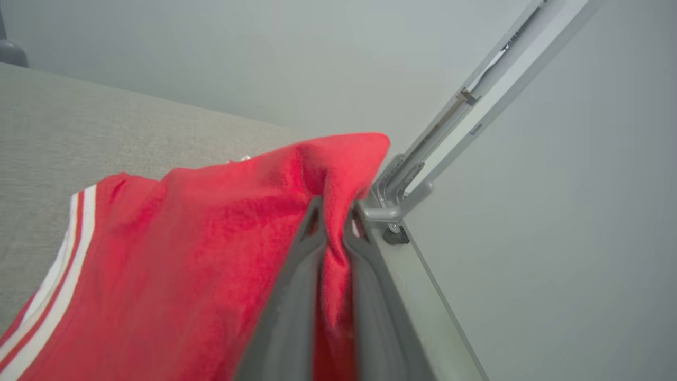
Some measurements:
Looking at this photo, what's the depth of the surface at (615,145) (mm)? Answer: About 453mm from the camera.
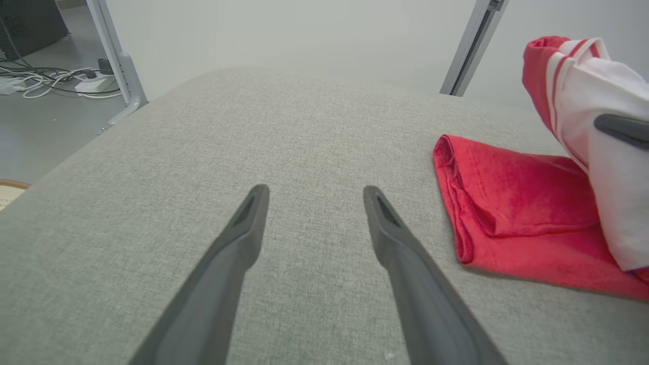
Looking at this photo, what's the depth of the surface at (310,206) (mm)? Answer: About 193mm from the camera.
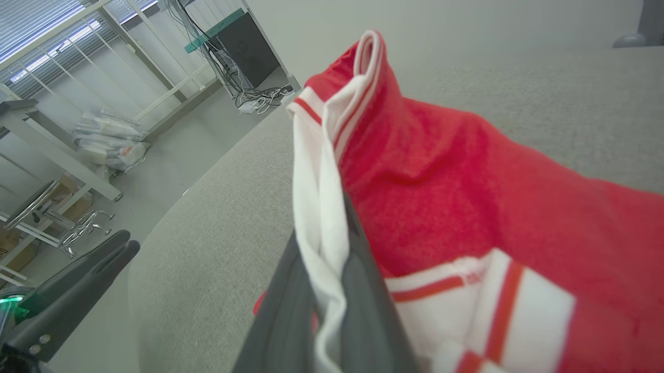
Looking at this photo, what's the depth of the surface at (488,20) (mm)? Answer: About 482mm from the camera.
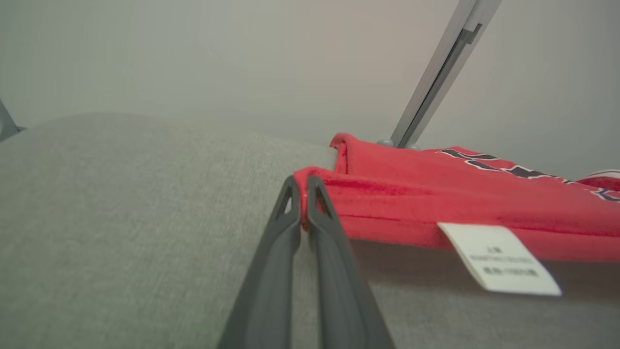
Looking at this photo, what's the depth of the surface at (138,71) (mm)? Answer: About 499mm from the camera.
